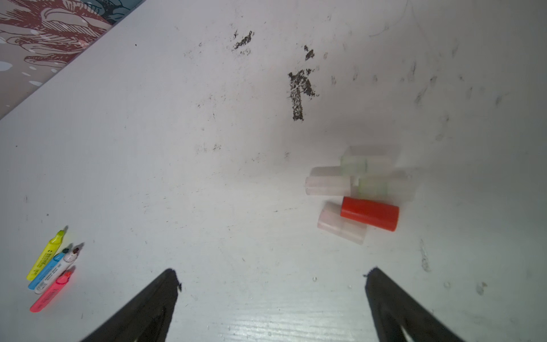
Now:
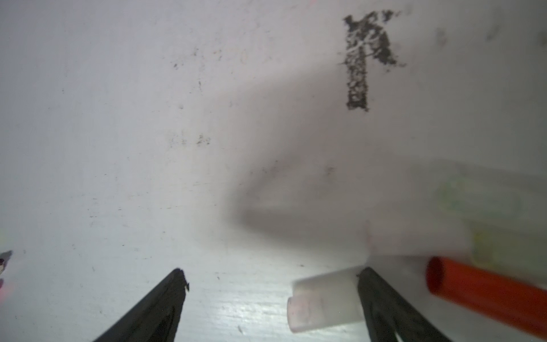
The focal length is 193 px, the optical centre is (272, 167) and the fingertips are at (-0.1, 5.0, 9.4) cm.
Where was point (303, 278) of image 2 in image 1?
[278, 218]
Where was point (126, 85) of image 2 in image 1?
[168, 119]
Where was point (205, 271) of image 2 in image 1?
[221, 227]
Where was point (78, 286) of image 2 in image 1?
[135, 257]
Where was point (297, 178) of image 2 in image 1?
[270, 161]
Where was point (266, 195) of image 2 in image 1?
[254, 174]
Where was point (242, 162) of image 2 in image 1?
[240, 156]
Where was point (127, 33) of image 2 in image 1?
[168, 89]
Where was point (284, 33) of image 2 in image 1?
[259, 83]
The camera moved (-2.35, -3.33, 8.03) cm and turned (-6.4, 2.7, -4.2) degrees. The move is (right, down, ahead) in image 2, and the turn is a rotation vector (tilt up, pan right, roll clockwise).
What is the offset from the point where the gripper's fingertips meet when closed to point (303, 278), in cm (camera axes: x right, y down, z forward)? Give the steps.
Match in image 1: (278, 218)
Lens distortion: small
Corrected for the turn = (278, 218) rotated by (6.4, -2.7, 4.2) degrees = (266, 195)
Disparity in y = 195 - 278 = -83 px
Pixels from centre = 195 - 167 = 28 px
Depth = (focal length * move down - pixels from centre * move ahead) / disparity = (193 * (-3.33) - 28 * 8.03) / (-83) = (-642.69 - 224.84) / (-83) = -867.53 / (-83) = 10.5 cm
Right of the camera ~ 1.7 cm
Down from the camera ~ 5.7 cm
From the fingertips = (right, down, depth) - fingertips = (1.7, 5.7, 10.5) - (-0.1, 5.0, 9.4) = (1.8, 0.7, 1.1) cm
Would closing now pinch that exact spot? maybe
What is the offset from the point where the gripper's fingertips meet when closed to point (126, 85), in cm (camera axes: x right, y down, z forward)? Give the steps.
Match in image 1: (168, 119)
Lens distortion: small
Corrected for the turn = (168, 119) rotated by (6.4, -2.7, 4.2) degrees = (157, 85)
Disparity in x = 157 - 126 = 31 px
Pixels from centre = 157 - 272 = -115 px
Depth = (focal length * move right - pixels from centre * move ahead) / disparity = (193 * (-2.35) - (-115) * 8.03) / 31 = (-453.55 - (-923.45)) / 31 = 469.9 / 31 = 15.2 cm
Right of the camera ~ -11.6 cm
Down from the camera ~ -6.1 cm
From the fingertips = (right, down, depth) - fingertips = (-11.6, -6.1, 15.2) - (-0.1, 5.0, 9.4) = (-11.5, -11.1, 5.8) cm
Would closing now pinch that exact spot? no
